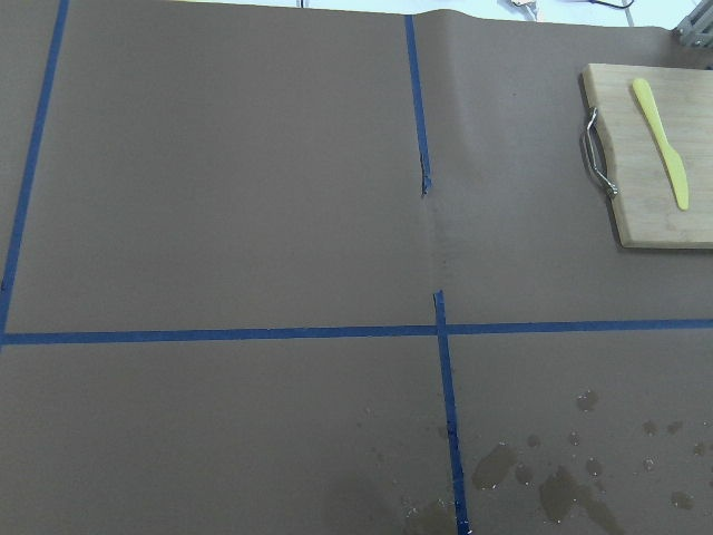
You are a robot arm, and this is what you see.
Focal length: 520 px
1. Depth check: which is nearer the camera, pixel (242, 61) or pixel (377, 429)?
pixel (377, 429)
2. Is pixel (499, 350) out past 300 millimetres from the camera? (Y/N)
Y
3. Is pixel (681, 217) farther from the camera than pixel (418, 492), or is it the other way around?
pixel (681, 217)
4. How far away from the viewer does pixel (111, 130) sit in millimetres? A rough figure will do. Digits only.
535
5. What depth would a depth sensor at the camera report for pixel (692, 285) in millimetres? A rough figure will do. Digits only.
559
6. Quick check: how far is pixel (692, 285) from pixel (681, 217) in millimetres? A rough figure will do. Digits only.
75
